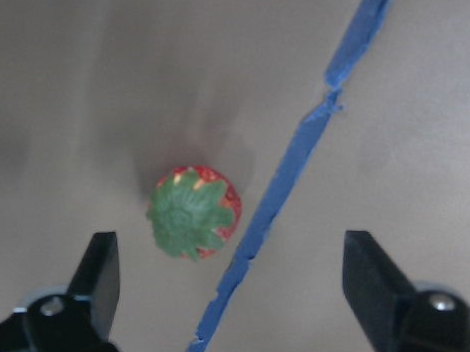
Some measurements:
The real width of the strawberry seen at (194, 212) is roughly 1 in.
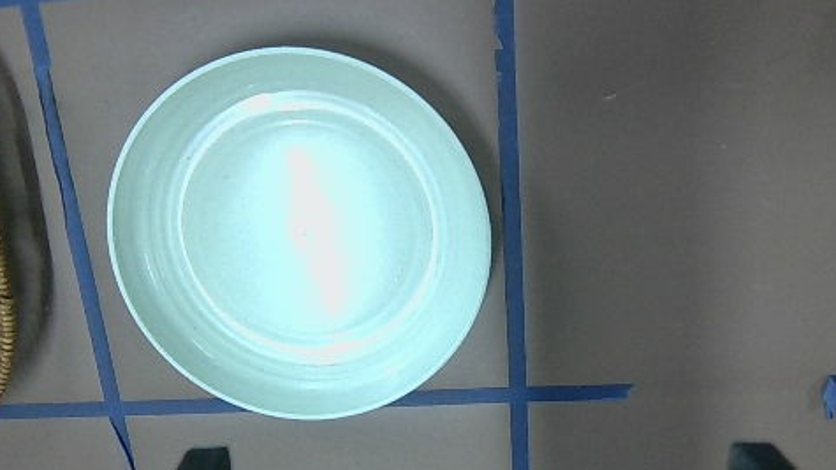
The real width of the plate seen at (301, 227) is roughly 8 in.
